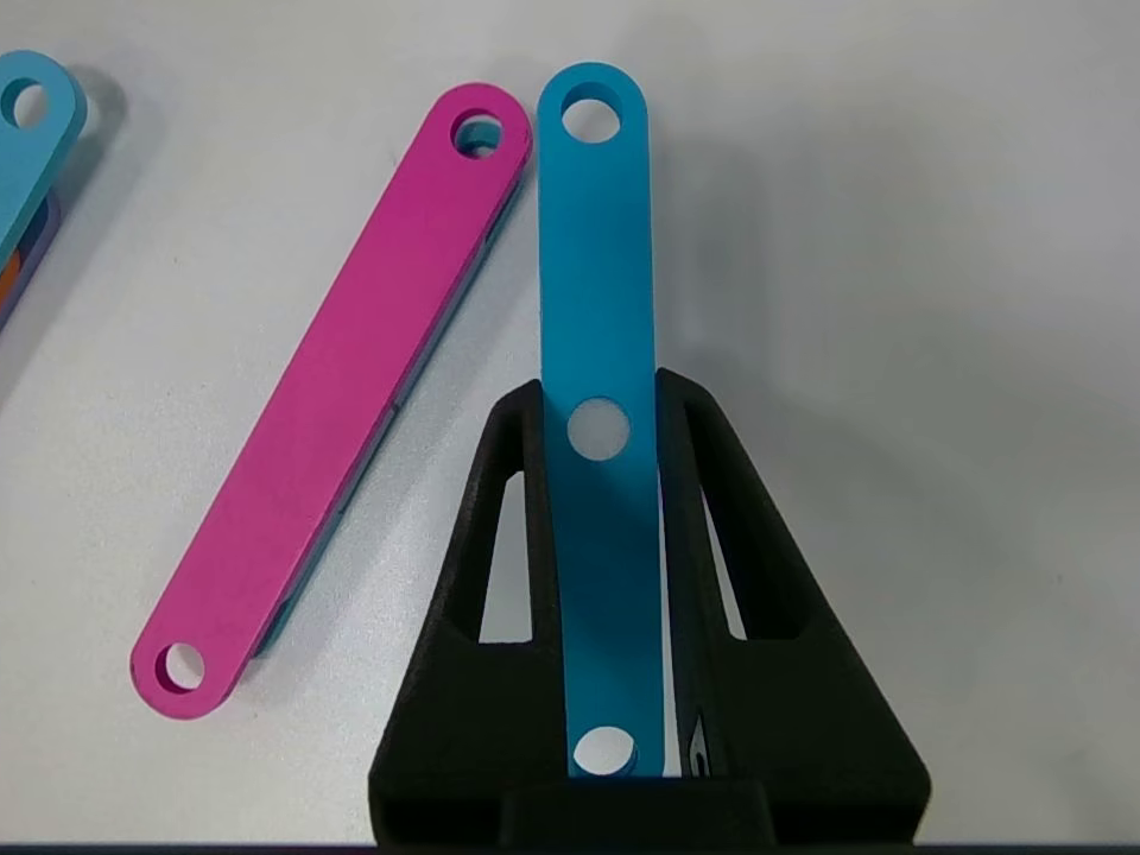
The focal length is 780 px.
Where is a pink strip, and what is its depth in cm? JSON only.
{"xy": [333, 405], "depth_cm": 14.1}
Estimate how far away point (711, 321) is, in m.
0.148
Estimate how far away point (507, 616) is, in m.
0.150
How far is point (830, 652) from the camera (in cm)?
8.3
